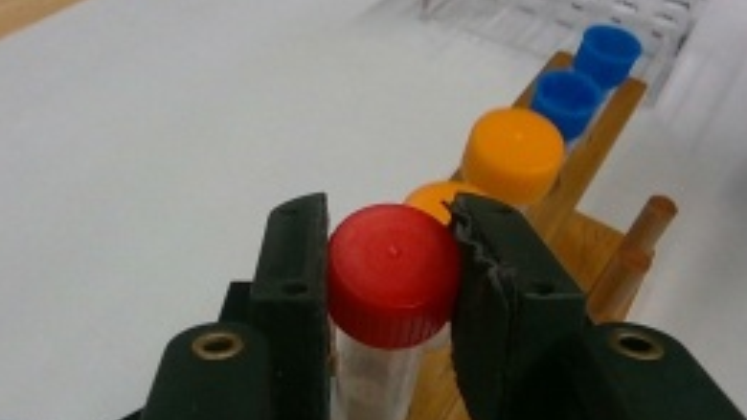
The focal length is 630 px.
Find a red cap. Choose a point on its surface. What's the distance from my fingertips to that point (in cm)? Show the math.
Where the fingertips would meet: pixel (383, 269), depth: about 11.4 cm
Red cap: pixel (392, 268), depth: about 8.7 cm
Forward = object depth - fingertip depth = 8.7 - 11.4 = -2.7 cm
Right of the fingertips: about -0.1 cm
Down from the fingertips: about -0.2 cm
Straight-line distance = sqrt(forward^2 + right^2 + down^2) = sqrt((-2.7)^2 + (-0.1)^2 + (-0.2)^2) = 2.7 cm
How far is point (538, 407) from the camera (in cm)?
7.6
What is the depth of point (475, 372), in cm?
8.3
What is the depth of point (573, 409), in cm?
7.3
